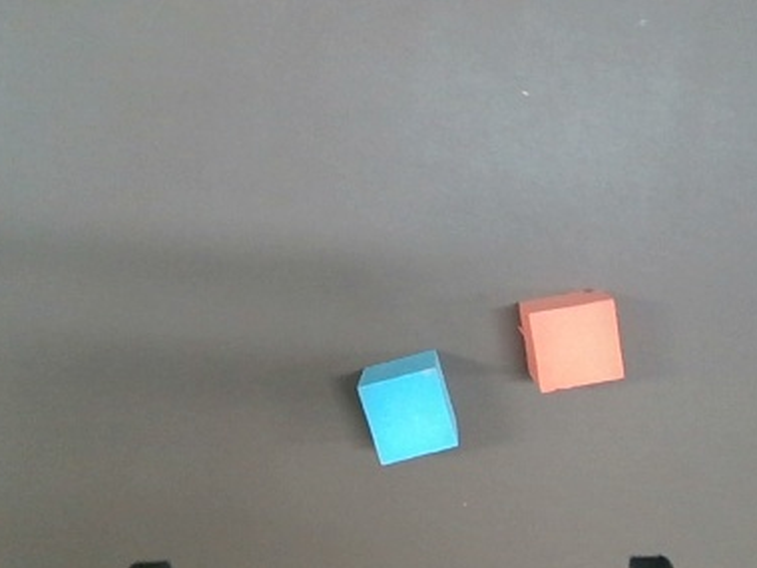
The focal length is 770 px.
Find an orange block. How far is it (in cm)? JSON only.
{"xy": [572, 329], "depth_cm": 54.6}
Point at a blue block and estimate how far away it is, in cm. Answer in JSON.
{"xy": [403, 393], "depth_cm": 55.2}
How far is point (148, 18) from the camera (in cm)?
56.3
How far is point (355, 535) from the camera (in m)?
0.625
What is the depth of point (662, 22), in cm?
57.5
